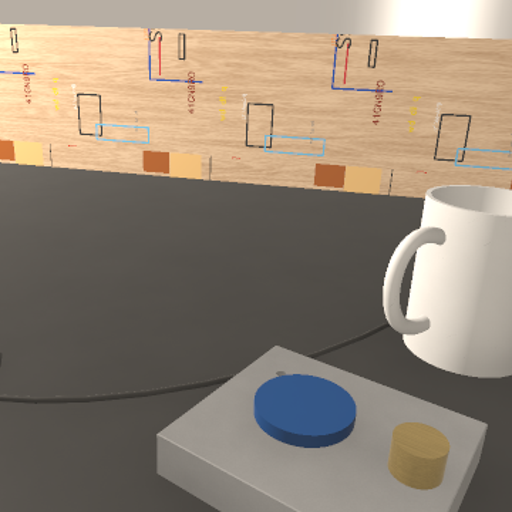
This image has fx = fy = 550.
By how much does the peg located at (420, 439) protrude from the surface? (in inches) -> 0.6 in
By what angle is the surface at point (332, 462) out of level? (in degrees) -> 0 degrees
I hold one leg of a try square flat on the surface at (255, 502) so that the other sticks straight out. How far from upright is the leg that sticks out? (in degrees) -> 90 degrees
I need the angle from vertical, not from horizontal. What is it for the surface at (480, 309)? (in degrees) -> 0 degrees
